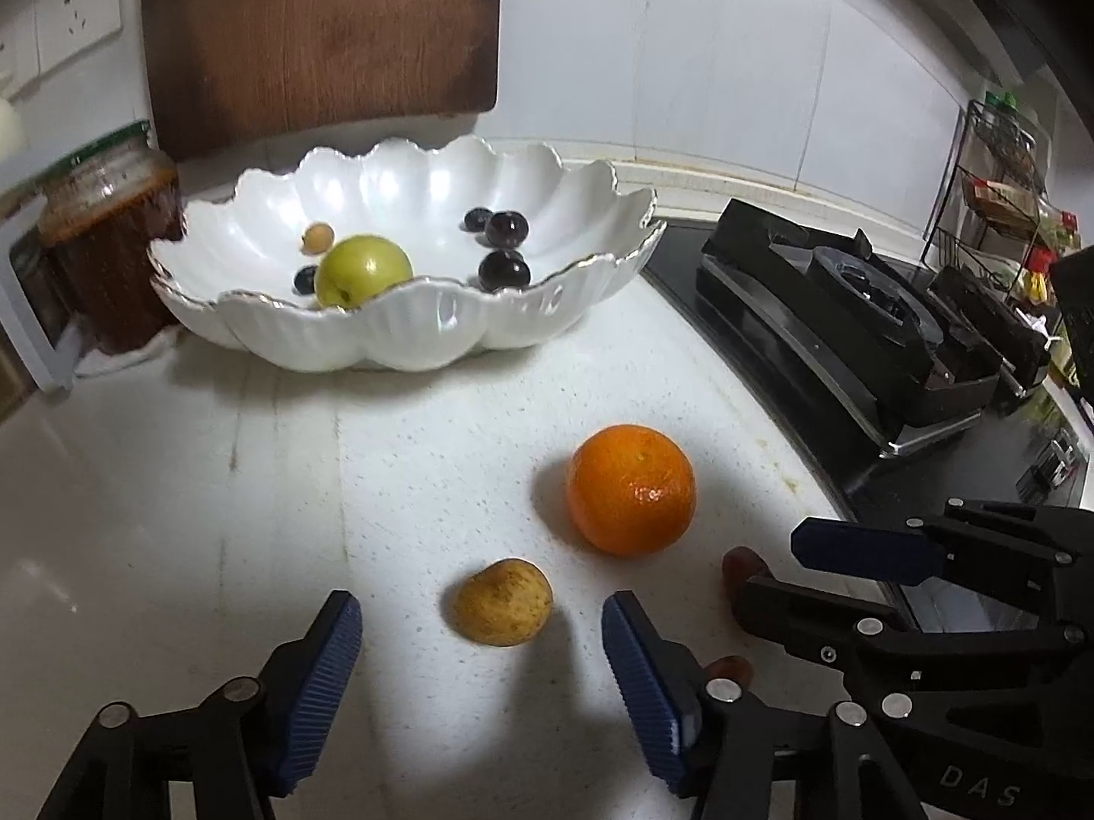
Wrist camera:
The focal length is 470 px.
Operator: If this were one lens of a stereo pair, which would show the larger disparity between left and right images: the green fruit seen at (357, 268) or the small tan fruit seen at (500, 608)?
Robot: the small tan fruit
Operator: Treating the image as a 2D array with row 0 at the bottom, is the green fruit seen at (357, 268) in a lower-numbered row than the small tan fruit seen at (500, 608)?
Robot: no
